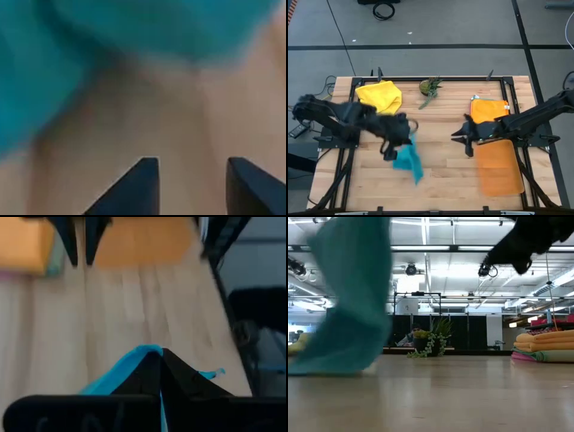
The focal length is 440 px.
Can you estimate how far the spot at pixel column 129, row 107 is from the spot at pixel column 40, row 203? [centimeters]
10.3cm.

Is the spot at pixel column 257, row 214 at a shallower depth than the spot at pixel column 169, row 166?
Yes.

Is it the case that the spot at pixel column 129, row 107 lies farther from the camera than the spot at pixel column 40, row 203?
Yes.

